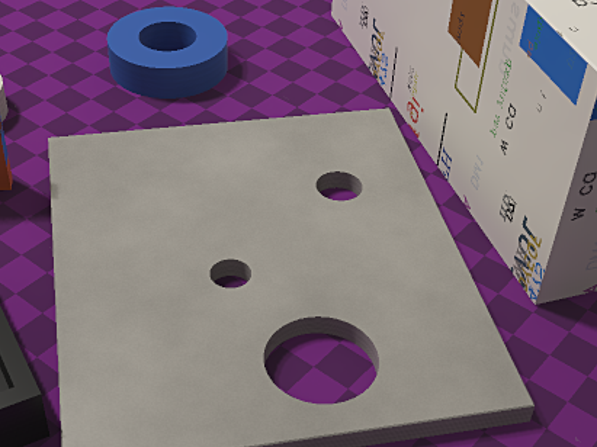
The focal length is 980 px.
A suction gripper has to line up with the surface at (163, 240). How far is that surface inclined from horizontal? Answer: 0 deg
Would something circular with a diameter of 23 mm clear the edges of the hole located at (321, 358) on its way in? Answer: yes
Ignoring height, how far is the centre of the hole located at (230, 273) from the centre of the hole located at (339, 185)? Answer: 79 mm
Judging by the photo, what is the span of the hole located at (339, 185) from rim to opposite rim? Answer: 22 mm
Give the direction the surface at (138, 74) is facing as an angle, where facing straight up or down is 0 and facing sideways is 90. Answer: 90 deg
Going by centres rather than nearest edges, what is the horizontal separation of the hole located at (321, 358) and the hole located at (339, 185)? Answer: 109 mm
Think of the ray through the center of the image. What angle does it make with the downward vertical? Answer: 49 deg
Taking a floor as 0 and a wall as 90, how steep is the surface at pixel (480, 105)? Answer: 90 deg
